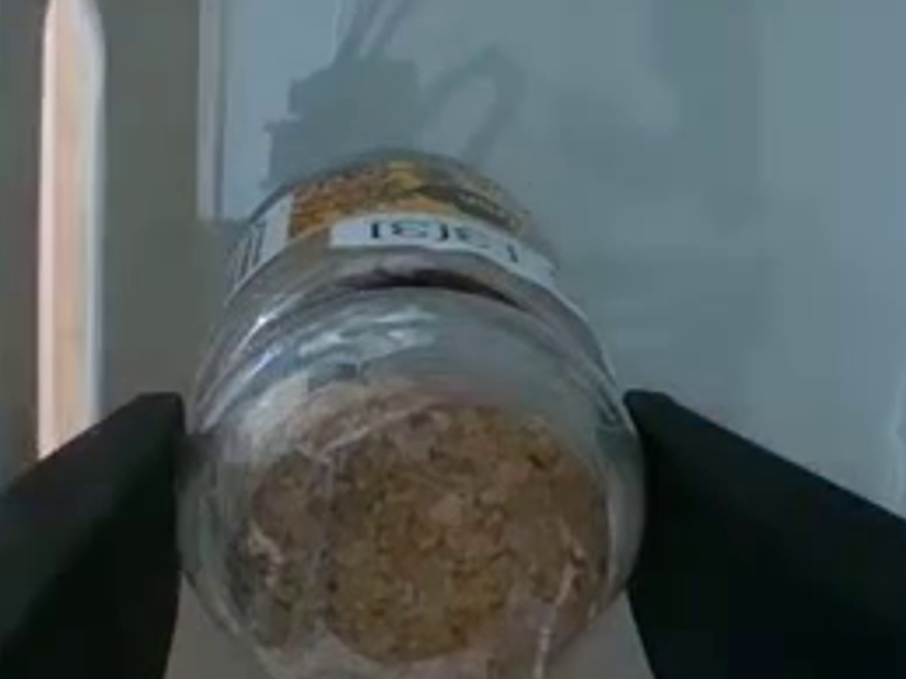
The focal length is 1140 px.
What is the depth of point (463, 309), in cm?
9.1
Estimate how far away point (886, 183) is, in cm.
17.1
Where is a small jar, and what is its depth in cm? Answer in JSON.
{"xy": [414, 481], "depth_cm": 8.5}
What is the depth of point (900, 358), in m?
0.173
